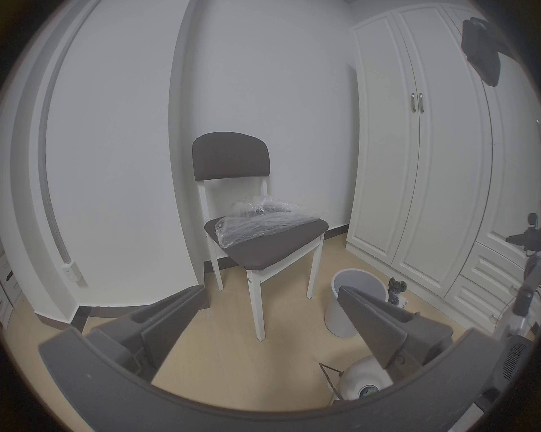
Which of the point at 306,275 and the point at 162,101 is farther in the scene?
the point at 306,275

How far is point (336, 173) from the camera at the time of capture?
1.095m

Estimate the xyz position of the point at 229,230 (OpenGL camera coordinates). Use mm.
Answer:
(-106, -34, -369)

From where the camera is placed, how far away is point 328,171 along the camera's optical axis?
3.459ft

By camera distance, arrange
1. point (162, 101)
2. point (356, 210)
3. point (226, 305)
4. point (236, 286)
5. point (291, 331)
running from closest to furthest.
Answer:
point (162, 101) < point (291, 331) < point (226, 305) < point (236, 286) < point (356, 210)

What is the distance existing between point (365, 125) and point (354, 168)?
47.7cm

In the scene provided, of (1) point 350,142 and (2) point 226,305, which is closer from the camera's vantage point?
(2) point 226,305

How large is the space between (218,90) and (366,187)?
1054 millimetres

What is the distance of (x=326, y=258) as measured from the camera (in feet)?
3.393

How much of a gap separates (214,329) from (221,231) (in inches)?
20.03

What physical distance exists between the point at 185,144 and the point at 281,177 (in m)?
0.582

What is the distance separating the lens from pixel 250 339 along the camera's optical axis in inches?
19.52

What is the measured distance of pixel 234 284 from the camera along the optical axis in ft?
2.636

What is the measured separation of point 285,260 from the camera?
1.393ft

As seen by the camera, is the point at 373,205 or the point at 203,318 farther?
the point at 373,205

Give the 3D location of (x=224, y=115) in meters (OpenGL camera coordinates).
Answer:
(-0.241, 0.531, -0.647)

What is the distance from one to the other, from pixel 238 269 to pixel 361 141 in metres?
1.187

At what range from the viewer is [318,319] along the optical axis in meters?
0.575

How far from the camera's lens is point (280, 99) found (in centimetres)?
72.7

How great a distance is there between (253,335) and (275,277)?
0.394 m

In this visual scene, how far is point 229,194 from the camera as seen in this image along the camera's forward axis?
802 mm

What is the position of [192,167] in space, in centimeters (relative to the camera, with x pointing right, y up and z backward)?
(-40.1, 25.6, -67.6)

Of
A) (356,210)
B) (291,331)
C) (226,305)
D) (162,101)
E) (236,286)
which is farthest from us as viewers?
(356,210)
